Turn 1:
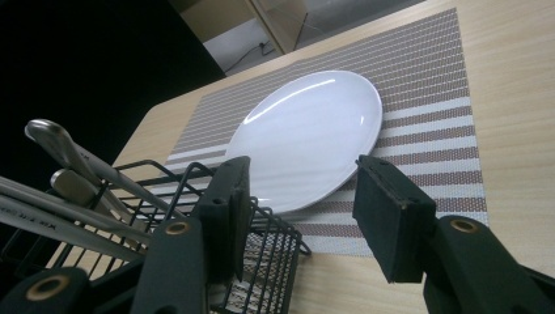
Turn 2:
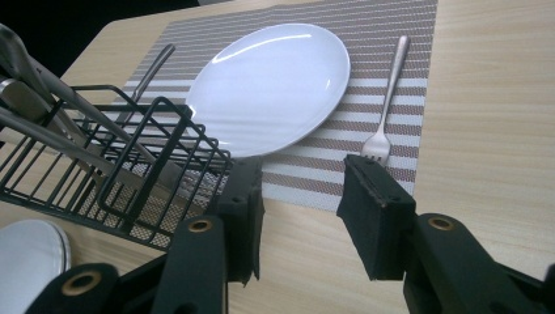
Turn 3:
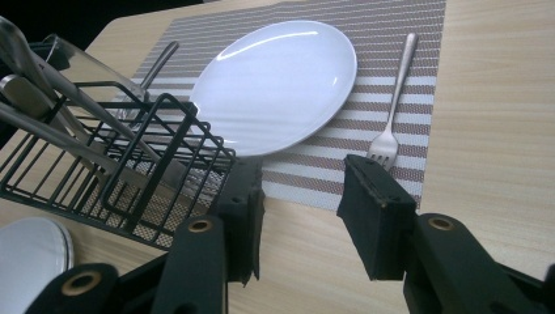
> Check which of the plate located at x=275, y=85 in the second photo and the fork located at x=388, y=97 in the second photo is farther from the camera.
plate
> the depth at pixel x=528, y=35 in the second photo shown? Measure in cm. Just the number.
26
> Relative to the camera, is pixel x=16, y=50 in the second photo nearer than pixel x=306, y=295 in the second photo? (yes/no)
Yes
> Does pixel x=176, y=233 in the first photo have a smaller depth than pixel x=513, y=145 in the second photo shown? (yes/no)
Yes
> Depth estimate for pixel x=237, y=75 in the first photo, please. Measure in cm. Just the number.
55
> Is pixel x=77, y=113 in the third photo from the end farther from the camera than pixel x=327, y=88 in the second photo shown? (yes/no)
Yes
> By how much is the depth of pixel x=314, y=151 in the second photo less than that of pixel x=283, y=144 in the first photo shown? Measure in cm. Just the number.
7
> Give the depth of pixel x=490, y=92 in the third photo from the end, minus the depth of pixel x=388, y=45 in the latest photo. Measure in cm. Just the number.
-7
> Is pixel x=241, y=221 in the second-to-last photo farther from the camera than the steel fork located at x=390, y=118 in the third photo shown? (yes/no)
No
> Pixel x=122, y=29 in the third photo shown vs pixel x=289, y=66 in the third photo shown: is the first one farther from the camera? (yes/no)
Yes
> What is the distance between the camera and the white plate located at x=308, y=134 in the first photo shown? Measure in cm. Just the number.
33
